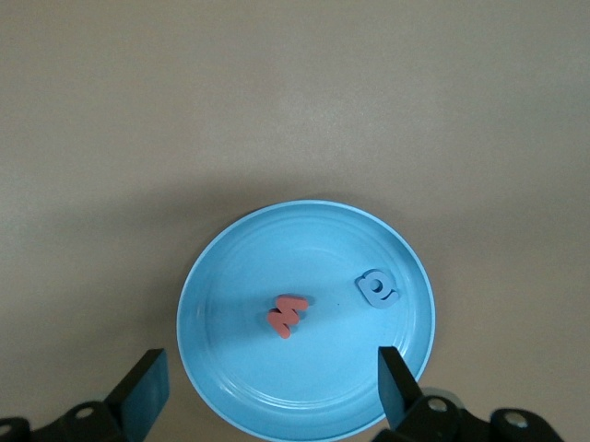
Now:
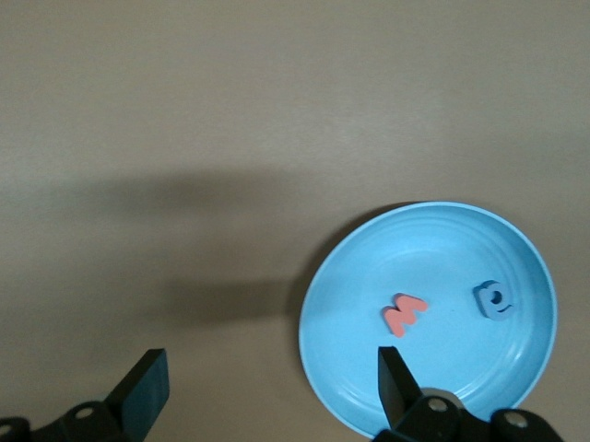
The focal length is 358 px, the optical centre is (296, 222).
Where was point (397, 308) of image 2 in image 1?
[278, 310]
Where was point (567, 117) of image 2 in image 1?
[421, 99]
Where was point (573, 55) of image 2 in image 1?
[415, 38]
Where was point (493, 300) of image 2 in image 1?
[376, 289]
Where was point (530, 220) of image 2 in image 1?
[403, 205]
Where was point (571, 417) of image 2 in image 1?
[478, 392]
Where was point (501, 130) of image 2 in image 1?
[356, 120]
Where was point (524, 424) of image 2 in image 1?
on the gripper
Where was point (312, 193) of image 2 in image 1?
[178, 208]
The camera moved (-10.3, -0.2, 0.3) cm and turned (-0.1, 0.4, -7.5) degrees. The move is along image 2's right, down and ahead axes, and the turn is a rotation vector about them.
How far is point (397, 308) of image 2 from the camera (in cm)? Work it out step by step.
In image 1: (278, 310)
Lens distortion: small
Corrected for the turn = (278, 310) rotated by (0.1, -0.4, 7.5) degrees = (264, 306)
Disparity in x = 264 - 397 = -133 px
Pixels from centre = 264 - 296 = -32 px
Depth = (focal length · move right - pixels from centre · move ahead) / disparity = (358 · (-10.3) - (-32) · 0.3) / (-133) = (-3687.4 - (-9.6)) / (-133) = -3677.8 / (-133) = 27.7 cm
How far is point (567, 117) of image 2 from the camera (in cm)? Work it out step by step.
In image 1: (421, 99)
Lens distortion: small
Corrected for the turn = (421, 99) rotated by (0.1, -0.4, 7.5) degrees = (433, 116)
Disparity in x = 433 - 567 = -134 px
Pixels from centre = 433 - 296 = 137 px
Depth = (focal length · move right - pixels from centre · move ahead) / disparity = (358 · (-10.3) - 137 · 0.3) / (-134) = (-3687.4 - 41.1) / (-134) = -3728.5 / (-134) = 27.8 cm
